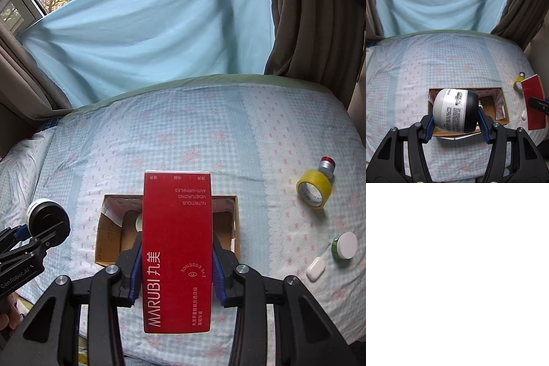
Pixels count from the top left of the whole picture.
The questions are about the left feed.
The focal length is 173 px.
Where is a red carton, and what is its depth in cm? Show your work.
Position in the image: (177, 253)
Opposite edges: (141, 252), (212, 252)
Apparent size = 212 - 141 = 71 px
Real size ~ 3.8 cm
Depth = focal length * real size / apparent size = 173 * 3.8 / 71 = 9.3 cm
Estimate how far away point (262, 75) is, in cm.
54.4
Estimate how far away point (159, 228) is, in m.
0.09
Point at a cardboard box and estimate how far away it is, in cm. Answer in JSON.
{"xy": [235, 222], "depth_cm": 31.0}
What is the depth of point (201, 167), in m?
0.47
